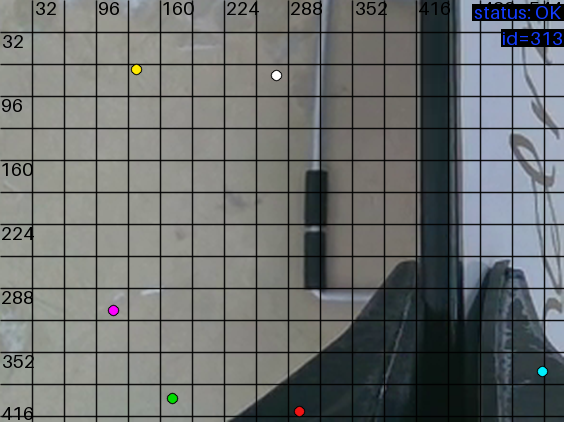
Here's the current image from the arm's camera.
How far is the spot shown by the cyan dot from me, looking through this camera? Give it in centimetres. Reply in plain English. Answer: 9.4 centimetres from the camera.
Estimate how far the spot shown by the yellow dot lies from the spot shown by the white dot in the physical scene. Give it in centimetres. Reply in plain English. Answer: Estimated: 6.2 centimetres.
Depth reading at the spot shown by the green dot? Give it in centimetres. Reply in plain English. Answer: 38.7 centimetres, roughly.
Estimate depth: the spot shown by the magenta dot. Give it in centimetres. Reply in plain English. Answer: Around 39.0 centimetres.
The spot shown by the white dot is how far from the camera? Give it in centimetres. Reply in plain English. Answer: 40.5 centimetres, roughly.
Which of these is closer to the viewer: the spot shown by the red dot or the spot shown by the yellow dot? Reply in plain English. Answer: The spot shown by the red dot.
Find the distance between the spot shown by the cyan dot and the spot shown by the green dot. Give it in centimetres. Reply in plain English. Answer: Around 30.8 centimetres.
